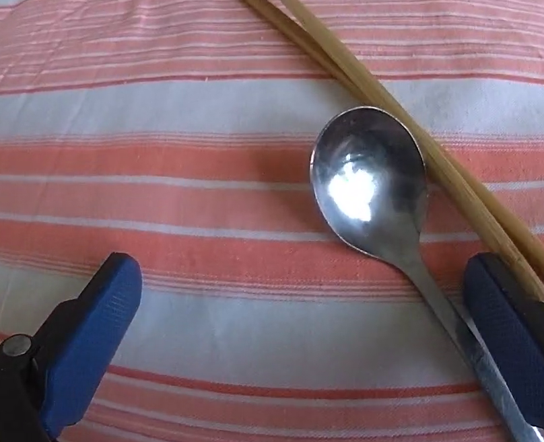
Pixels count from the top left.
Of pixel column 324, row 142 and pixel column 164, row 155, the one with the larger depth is pixel column 164, row 155.
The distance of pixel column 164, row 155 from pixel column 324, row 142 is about 6 centimeters.
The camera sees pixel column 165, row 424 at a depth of 11 centimeters.
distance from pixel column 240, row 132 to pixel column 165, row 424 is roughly 10 centimeters
